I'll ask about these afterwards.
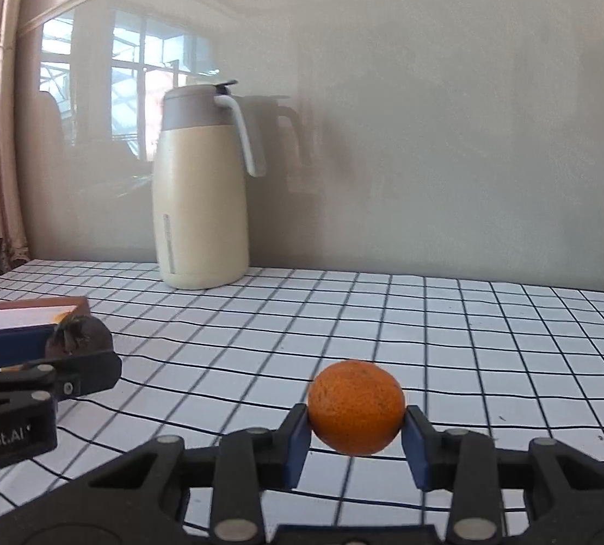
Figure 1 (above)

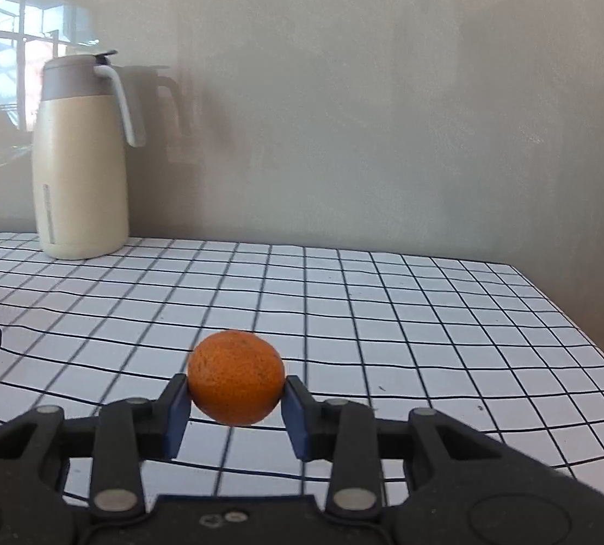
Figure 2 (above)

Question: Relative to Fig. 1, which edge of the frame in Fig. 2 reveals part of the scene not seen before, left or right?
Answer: right

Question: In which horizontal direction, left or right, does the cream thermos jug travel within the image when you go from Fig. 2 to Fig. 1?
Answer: right

